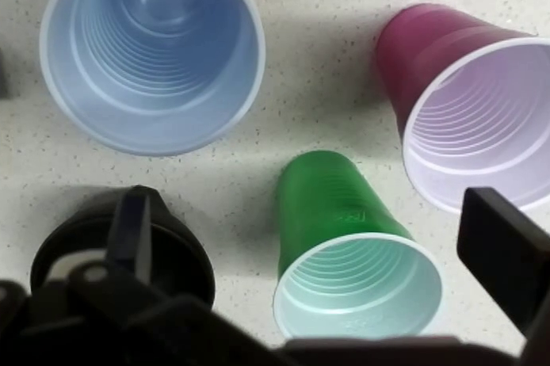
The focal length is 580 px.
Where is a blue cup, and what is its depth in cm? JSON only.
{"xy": [150, 31], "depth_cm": 34.4}
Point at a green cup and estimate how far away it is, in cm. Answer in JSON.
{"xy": [361, 284], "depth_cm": 34.1}
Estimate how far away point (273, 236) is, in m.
0.443
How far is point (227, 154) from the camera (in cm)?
40.9
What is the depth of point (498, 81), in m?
0.306
